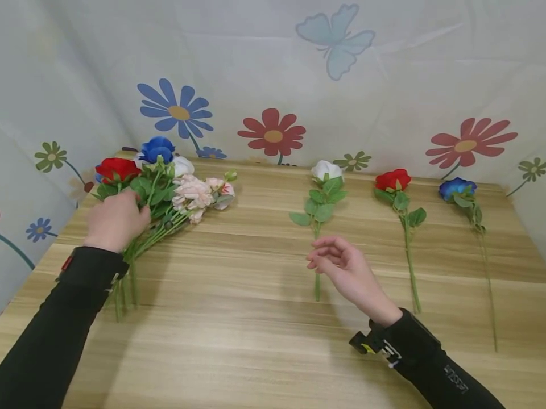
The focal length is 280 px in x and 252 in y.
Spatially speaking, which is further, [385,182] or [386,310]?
[385,182]

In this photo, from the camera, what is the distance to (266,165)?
0.73 metres

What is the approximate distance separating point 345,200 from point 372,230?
0.331ft

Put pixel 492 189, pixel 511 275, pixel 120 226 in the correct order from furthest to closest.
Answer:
pixel 492 189 → pixel 511 275 → pixel 120 226

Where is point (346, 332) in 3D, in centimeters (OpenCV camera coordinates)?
(12.5, 24.4, 47.1)

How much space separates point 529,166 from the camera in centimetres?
61.9

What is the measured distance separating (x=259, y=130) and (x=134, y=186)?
29.1 cm

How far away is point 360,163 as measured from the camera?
0.69 meters

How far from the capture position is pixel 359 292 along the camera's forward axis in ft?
1.18

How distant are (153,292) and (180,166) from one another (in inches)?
11.82

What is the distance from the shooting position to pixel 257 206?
2.112 feet

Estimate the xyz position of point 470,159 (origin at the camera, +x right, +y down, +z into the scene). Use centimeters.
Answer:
(45.5, -11.6, 62.3)

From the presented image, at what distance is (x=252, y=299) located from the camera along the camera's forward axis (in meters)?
0.50

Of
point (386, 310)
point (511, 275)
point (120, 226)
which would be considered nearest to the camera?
point (386, 310)

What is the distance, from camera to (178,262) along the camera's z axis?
0.55 m

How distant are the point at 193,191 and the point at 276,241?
7.98 inches

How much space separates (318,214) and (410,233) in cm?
20.5

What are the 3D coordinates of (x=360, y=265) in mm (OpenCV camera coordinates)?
(121, 94, 381)

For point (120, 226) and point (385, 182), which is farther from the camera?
point (385, 182)

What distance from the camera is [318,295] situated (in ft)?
1.67

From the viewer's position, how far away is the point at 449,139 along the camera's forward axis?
1.907 feet

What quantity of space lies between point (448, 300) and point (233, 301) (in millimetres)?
388
